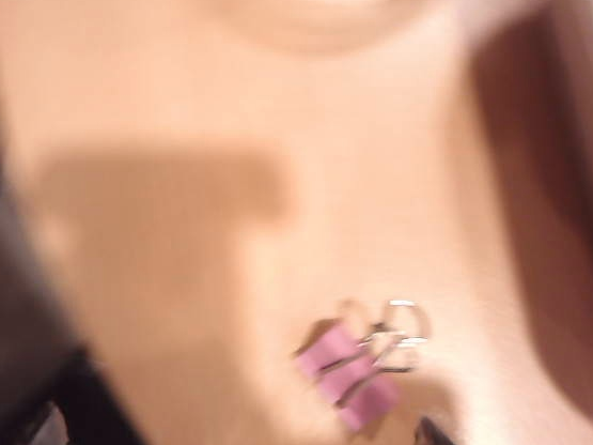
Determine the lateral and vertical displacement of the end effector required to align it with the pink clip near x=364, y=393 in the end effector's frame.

right: 3.3 centimeters, then down: 3.2 centimeters

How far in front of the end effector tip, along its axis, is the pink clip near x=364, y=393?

3.4 centimeters

